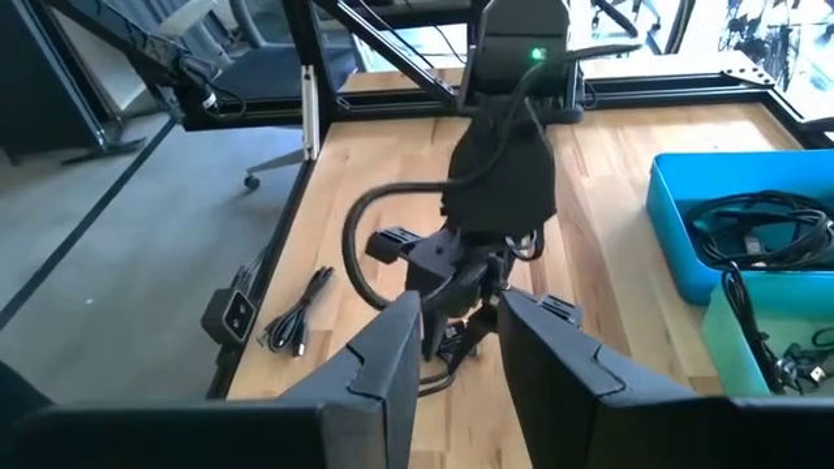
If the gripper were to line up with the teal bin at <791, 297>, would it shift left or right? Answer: right
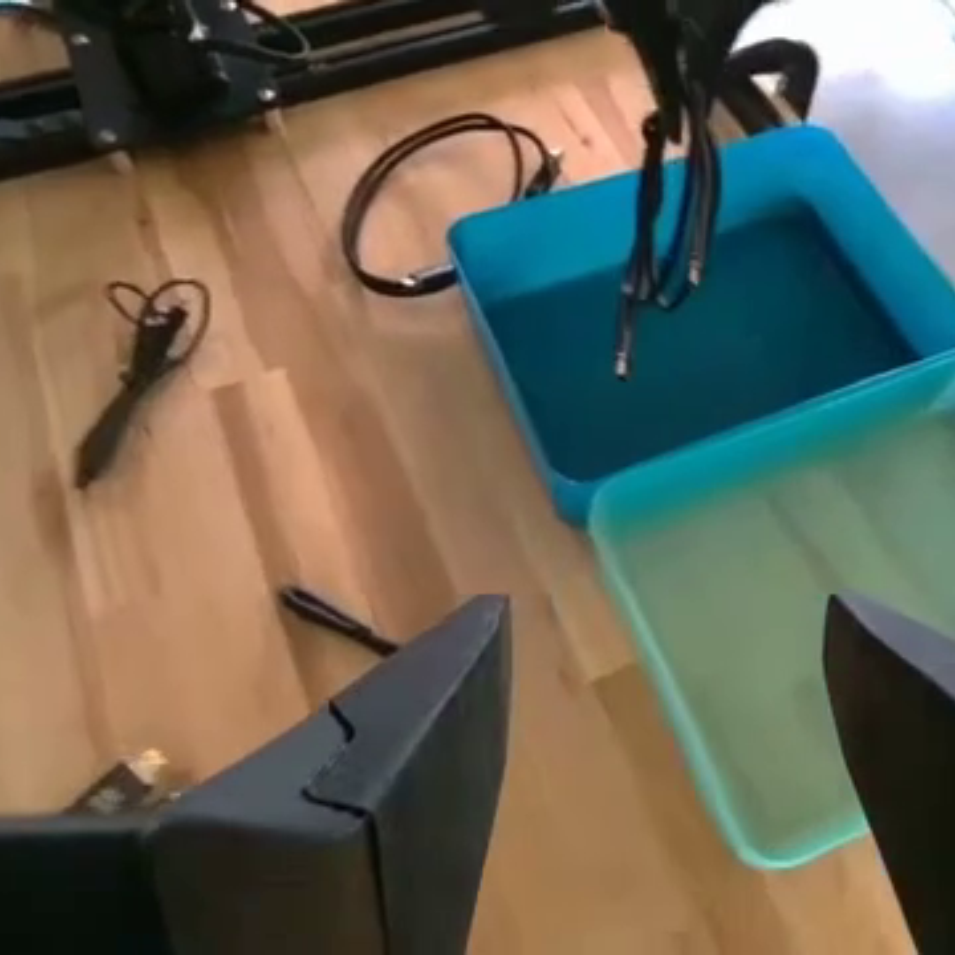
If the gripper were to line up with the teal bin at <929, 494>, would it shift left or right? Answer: right
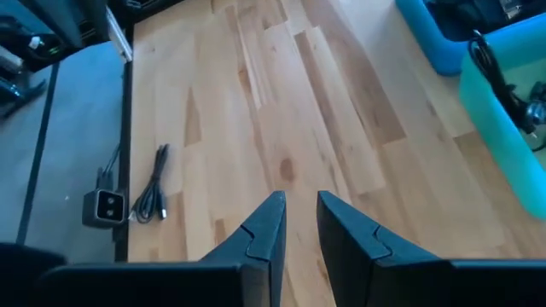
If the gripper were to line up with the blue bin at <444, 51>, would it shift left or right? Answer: right
